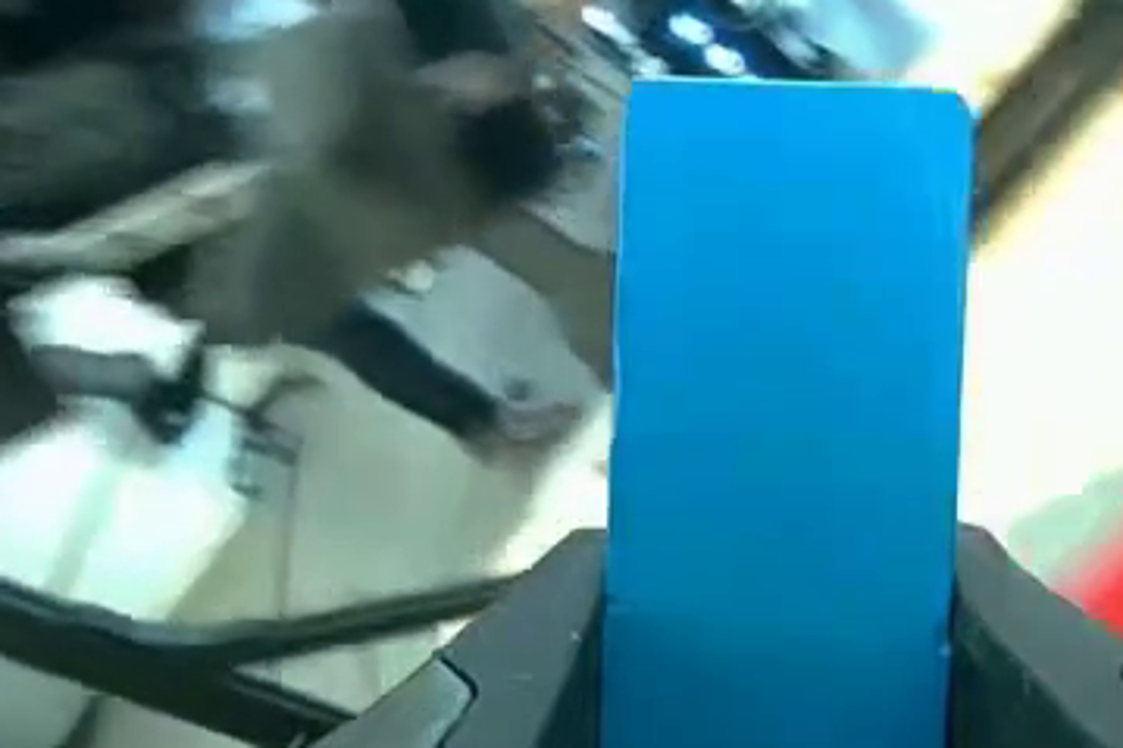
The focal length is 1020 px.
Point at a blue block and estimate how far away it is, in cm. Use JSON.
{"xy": [796, 183], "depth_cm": 8.3}
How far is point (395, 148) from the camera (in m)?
0.20
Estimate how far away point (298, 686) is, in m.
0.71
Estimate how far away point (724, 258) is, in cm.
8.4
